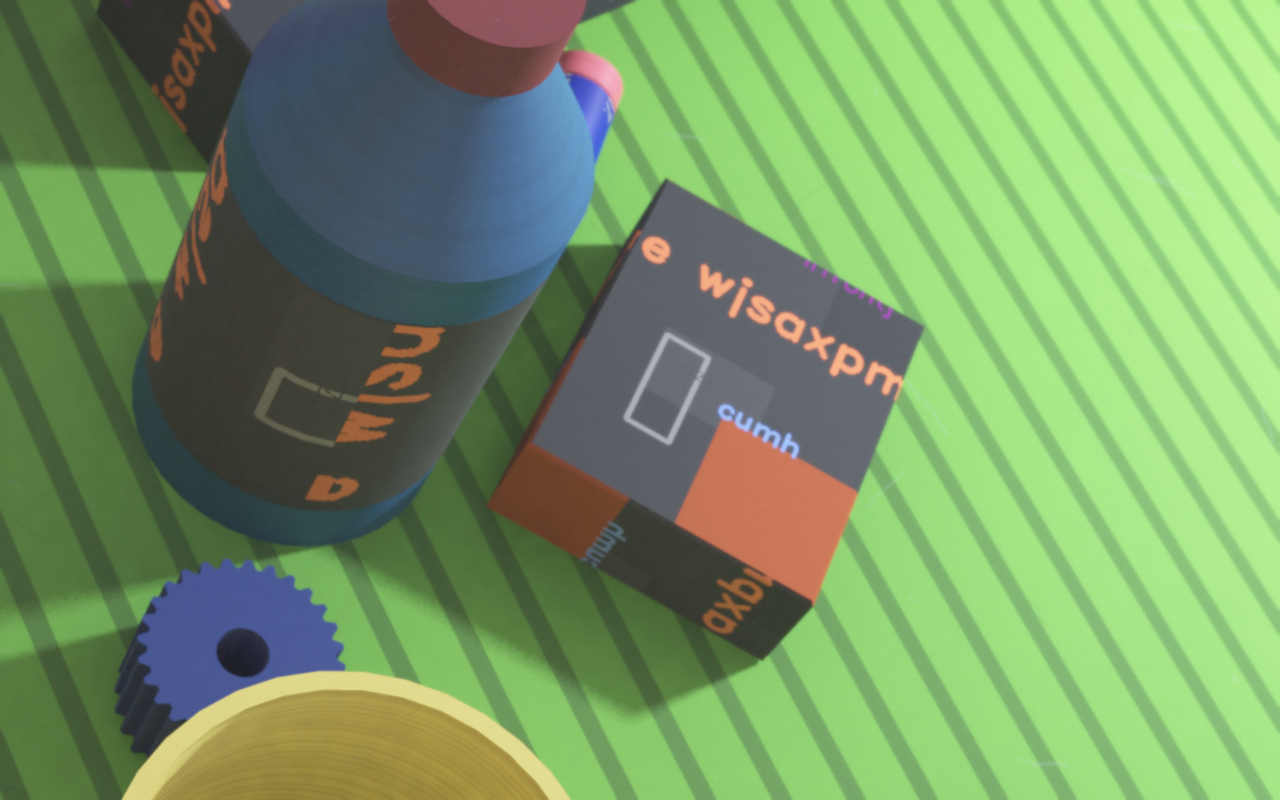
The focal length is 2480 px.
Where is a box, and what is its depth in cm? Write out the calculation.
Pixel: (712, 422)
Opposite edges: (573, 340), (855, 498)
Span in the image = √((855 − 573)² + (498 − 340)²) = 323 px
True span ≈ 6.7 cm
Depth = focal length × true span / span in the image = 2480 × 6.7 / 323 = 51.4 cm
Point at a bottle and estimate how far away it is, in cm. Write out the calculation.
Pixel: (360, 258)
Opposite edges: (202, 187), (527, 310)
Span in the image = √((527 − 202)² + (310 − 187)²) = 347 px
True span ≈ 6.2 cm
Depth = focal length × true span / span in the image = 2480 × 6.2 / 347 = 44.3 cm
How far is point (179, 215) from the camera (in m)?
0.523
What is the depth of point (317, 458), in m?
0.463
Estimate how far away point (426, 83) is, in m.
0.403
